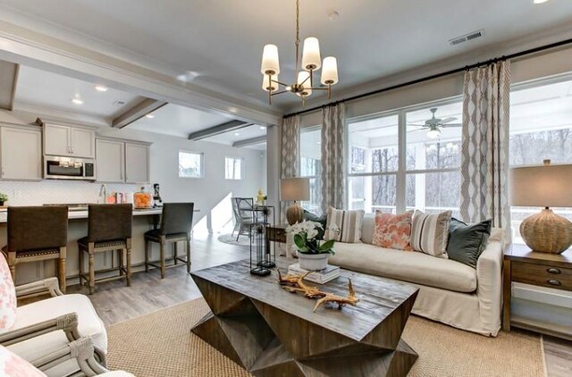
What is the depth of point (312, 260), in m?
2.115
